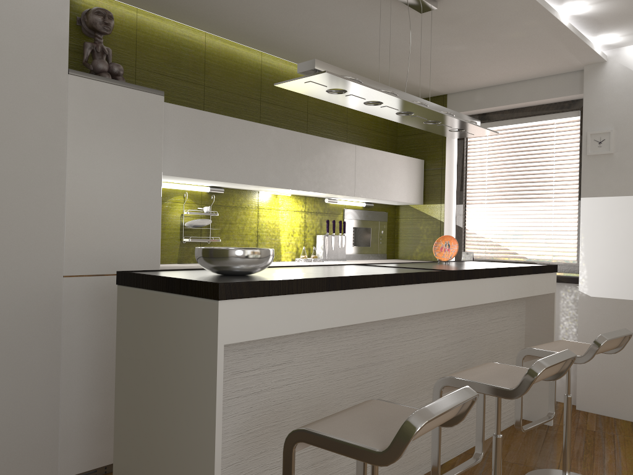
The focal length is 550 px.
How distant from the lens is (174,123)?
3.28 m

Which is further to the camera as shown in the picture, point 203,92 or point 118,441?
point 203,92

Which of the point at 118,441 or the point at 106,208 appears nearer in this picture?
the point at 118,441

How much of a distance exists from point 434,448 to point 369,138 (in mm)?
3494

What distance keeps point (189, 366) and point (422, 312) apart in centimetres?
120

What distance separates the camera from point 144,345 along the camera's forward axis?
201 cm

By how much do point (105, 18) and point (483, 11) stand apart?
7.23ft

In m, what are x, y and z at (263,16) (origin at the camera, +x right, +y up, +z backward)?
(-0.33, 1.39, -3.44)

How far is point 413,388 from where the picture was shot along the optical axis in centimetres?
291

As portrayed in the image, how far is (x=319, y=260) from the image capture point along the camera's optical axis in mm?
4508

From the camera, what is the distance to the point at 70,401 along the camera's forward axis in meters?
2.72

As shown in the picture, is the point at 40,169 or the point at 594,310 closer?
the point at 40,169

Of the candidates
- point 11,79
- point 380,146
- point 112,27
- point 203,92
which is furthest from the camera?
point 380,146

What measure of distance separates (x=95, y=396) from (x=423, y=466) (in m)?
1.78

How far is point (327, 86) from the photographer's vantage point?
2.54 m

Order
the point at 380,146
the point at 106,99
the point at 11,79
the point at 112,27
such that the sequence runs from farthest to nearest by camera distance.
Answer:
the point at 380,146
the point at 112,27
the point at 106,99
the point at 11,79

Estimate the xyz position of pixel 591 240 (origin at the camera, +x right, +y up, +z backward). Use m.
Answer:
(2.10, -0.03, -4.20)

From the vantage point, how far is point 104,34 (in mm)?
3107

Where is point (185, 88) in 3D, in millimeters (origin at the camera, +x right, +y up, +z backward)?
(-892, 1014, -3722)

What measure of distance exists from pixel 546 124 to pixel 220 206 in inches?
114

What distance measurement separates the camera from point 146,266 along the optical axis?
9.90 ft

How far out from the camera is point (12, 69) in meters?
2.51

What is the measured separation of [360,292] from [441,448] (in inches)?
56.9
